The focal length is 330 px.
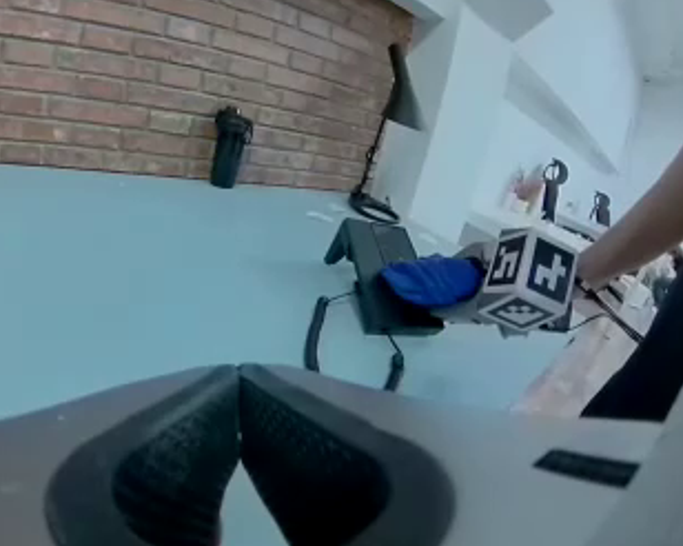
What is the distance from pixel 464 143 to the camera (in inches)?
46.63

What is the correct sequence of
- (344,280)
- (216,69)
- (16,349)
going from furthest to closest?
1. (216,69)
2. (344,280)
3. (16,349)

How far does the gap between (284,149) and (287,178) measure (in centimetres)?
9.5

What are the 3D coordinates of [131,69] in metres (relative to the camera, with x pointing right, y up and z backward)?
(-0.452, 0.451, -0.554)

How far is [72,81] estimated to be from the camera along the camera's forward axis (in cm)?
47.9

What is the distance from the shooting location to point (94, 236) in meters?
0.410

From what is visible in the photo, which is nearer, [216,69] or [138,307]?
[138,307]

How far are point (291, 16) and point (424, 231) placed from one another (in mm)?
737

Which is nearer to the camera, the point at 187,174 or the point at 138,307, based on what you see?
the point at 138,307

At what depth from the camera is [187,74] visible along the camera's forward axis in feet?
2.115

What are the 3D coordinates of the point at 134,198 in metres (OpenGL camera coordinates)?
(-0.413, 0.140, -0.574)

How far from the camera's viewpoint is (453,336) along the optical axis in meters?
0.535

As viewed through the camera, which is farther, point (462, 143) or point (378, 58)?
point (462, 143)

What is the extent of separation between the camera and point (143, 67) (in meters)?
0.568

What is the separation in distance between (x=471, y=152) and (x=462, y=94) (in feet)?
0.754

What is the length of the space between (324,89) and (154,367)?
0.927 meters

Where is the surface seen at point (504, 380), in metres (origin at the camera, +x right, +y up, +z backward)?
(0.225, -0.150, -0.473)

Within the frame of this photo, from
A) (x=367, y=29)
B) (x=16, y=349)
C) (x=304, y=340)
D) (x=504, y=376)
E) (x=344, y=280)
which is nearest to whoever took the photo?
(x=16, y=349)

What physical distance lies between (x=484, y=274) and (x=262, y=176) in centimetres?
71.6

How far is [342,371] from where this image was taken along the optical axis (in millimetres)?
382

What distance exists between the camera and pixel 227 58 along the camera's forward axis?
0.691m

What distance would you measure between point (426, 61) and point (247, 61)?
2.137 ft

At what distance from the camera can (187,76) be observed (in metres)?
0.648
